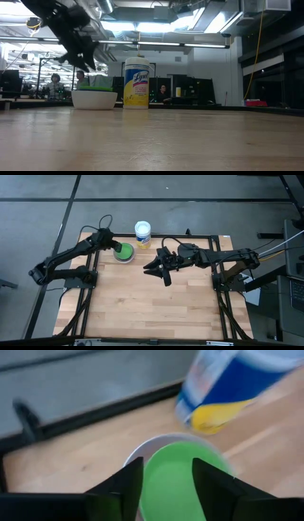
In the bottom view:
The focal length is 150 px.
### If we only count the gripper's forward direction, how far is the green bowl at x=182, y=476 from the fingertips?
Something like 6.2 cm.

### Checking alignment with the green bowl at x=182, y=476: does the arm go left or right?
Pretty sure it's right.

